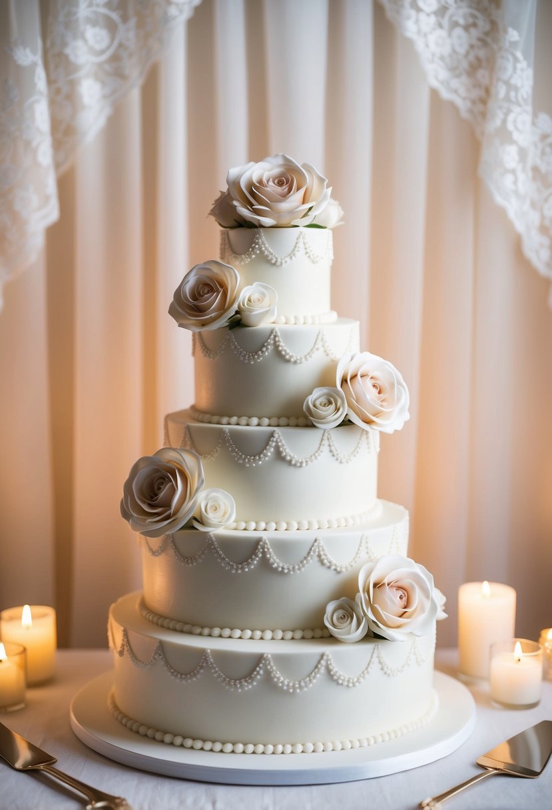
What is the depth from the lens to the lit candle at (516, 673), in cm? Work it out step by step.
Edges: (516, 638), (516, 707)
Real size across the line of sight ≈ 16.4 cm
Size in the image = 707 − 638 = 69 px
Focal length ≈ 860 px
Depth = focal length × real size ÷ size in the image = 860 × 16.4 ÷ 69 = 204.4 cm
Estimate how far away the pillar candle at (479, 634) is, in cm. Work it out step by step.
Edges: (486, 580), (486, 679)
Real size across the line of sight ≈ 25.5 cm
Size in the image = 679 − 580 = 99 px
Depth = focal length × real size ÷ size in the image = 860 × 25.5 ÷ 99 = 221.5 cm
